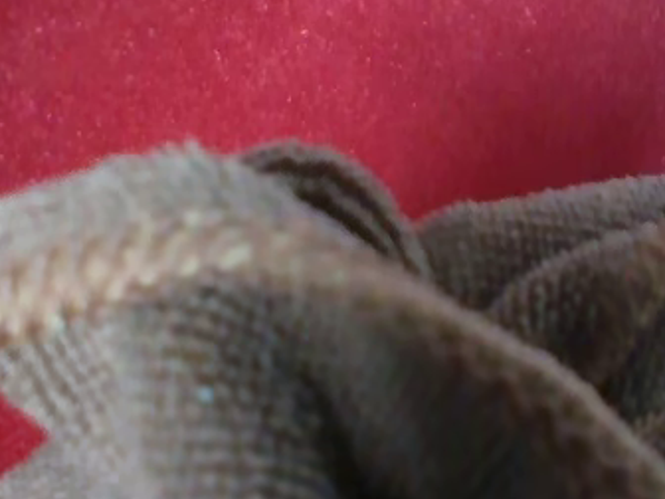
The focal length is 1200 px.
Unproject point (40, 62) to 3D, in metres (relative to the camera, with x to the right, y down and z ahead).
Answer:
(-0.068, -0.044, 0.286)

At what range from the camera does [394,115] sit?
308mm

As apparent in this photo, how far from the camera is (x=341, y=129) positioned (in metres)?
0.304

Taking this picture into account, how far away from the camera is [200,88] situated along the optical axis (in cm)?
29.6

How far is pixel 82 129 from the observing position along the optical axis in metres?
0.286

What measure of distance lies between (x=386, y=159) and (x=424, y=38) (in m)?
0.035

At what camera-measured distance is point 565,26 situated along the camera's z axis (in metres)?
0.327

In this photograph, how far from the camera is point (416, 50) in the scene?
1.027ft

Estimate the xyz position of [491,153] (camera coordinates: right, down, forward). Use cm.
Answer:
(4.2, -2.5, 31.4)

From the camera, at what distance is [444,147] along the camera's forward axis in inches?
12.22

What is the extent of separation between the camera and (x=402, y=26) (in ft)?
1.027

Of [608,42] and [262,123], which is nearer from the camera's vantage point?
[262,123]

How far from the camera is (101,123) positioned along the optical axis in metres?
0.288

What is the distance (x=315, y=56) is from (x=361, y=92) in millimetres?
15

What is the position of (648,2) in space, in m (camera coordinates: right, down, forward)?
(0.089, -0.069, 0.335)

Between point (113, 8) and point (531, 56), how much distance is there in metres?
0.110

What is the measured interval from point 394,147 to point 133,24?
71mm

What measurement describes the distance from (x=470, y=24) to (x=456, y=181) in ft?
0.142

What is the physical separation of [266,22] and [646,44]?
0.108m
